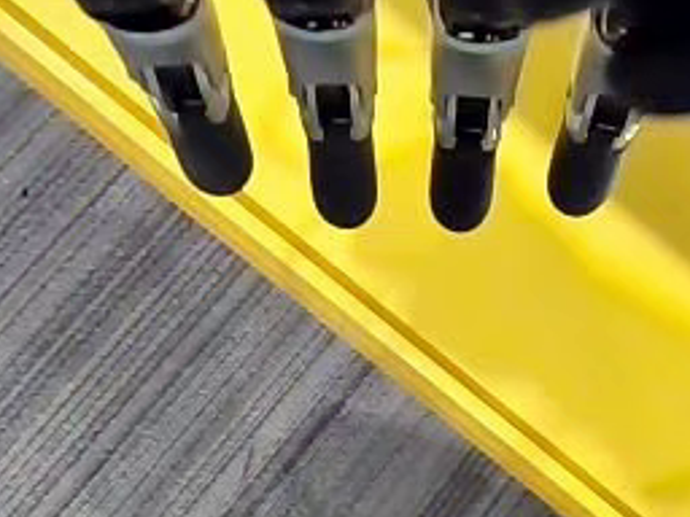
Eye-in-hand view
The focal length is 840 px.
How far do you reckon the point at column 270, row 359 is from the point at column 111, row 294 in millimeters? Just the number.
Answer:
119
Tell me: the point at column 74, row 33 or the point at column 308, row 324, which is nearer the camera?
Answer:
point at column 74, row 33
Say the depth of the point at column 322, row 149. In millimeters, please. Just the number.
Answer:
176
Looking at this photo, is the point at column 559, row 302 farther from the camera than the point at column 270, row 359?
Answer:
no
I'd like the distance from the camera to the point at column 111, row 294. In millimeters, please. Just the number.
Answer:
615
Estimate how far from the lens the point at column 545, row 418 is. In millimeters, please. Just the number.
Answer:
393
Any idea how far the point at column 308, row 324 is from the point at column 559, row 302 in millimeters? Just the number.
Answer:
245
